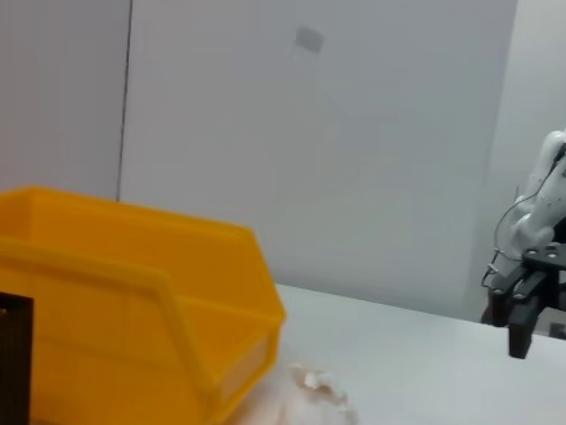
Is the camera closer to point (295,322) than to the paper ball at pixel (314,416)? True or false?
false
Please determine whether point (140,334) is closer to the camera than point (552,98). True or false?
true
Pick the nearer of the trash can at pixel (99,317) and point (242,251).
trash can at pixel (99,317)
